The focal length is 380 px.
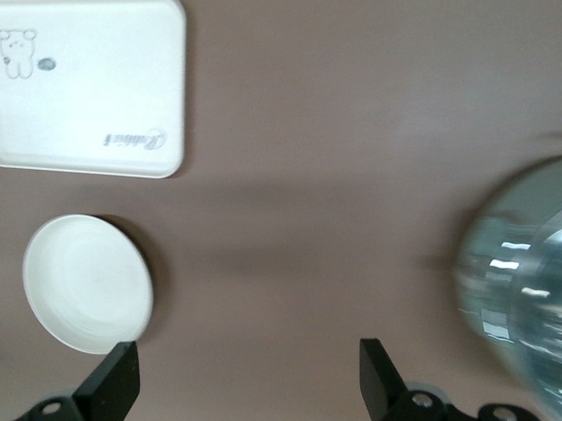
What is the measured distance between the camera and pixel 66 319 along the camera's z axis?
0.542 meters

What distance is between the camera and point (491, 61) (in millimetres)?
383

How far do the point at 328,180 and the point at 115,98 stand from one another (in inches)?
11.43

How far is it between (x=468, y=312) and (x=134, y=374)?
0.335 metres

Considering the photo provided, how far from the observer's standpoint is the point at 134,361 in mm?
146

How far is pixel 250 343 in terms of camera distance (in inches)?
19.48

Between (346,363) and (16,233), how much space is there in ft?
1.651

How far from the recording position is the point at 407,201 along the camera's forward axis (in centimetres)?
42.3

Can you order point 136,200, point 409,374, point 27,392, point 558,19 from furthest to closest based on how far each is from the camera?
point 27,392
point 136,200
point 409,374
point 558,19

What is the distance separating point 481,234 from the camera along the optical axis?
14.67 inches

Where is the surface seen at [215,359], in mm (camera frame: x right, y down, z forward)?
(-89, 204, 510)

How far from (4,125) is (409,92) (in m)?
0.533

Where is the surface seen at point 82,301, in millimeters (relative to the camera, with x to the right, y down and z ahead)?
(-291, 133, 540)

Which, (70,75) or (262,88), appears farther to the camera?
(70,75)

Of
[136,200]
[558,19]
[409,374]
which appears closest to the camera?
[558,19]

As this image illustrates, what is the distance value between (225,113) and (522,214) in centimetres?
33.2

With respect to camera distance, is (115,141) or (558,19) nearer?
(558,19)

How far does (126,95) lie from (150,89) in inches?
1.35

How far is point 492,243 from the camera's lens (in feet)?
1.163

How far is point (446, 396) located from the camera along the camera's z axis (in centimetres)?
45.0

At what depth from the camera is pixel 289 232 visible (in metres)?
0.458

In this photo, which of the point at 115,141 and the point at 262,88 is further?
the point at 115,141

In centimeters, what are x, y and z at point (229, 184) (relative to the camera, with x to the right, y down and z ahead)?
(-6.4, -3.2, 46.5)
